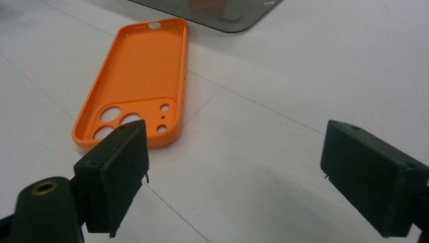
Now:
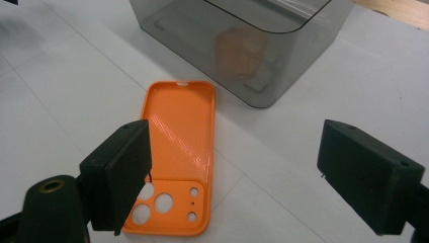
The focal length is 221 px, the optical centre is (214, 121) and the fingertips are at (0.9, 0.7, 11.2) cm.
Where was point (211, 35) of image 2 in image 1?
out of view
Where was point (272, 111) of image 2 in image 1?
[250, 34]
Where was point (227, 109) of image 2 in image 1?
[200, 39]
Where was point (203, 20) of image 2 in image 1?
out of view
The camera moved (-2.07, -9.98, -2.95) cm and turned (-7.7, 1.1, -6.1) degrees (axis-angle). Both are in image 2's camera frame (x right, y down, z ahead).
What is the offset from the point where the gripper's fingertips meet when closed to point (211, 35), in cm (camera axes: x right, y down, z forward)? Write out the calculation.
Match in image 1: out of view, so can't triangulate
Estimated depth: about 19.7 cm
Right of the camera = (x - centre x) * depth / focal length = (211 - 214) * 19.7 / 221 = -0.3 cm
Down from the camera = (y - centre y) * depth / focal length = (35 - 121) * 19.7 / 221 = -7.7 cm
From the fingertips = (right, down, depth) - fingertips = (-0.3, -7.7, 19.7) - (0.9, 0.7, 11.2) = (-1.2, -8.4, 8.5) cm
If I closed now, would that point be between the fingertips? no
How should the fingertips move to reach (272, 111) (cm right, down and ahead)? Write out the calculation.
Match in image 1: (250, 34)
Lens distortion: small
Corrected for the turn = (250, 34) rotated by (7.7, -1.1, 6.1) degrees = (259, 2)
Disparity in y = 2 - 111 = -109 px
Pixels from centre = 2 - 121 = -119 px
Depth = (focal length * move down - pixels from centre * move ahead) / disparity = (221 * (-9.98) - (-119) * (-2.95)) / (-109) = (-2205.58 - 351.05) / (-109) = -2556.63 / (-109) = 23.5 cm
Right of the camera = (x - centre x) * depth / focal length = (272 - 214) * 23.5 / 221 = 6.2 cm
Down from the camera = (y - centre y) * depth / focal length = (111 - 121) * 23.5 / 221 = -1.1 cm
From the fingertips = (right, down, depth) - fingertips = (6.2, -1.1, 23.5) - (0.9, 0.7, 11.2) = (5.3, -1.8, 12.3) cm
If I closed now, would that point be between the fingertips? no
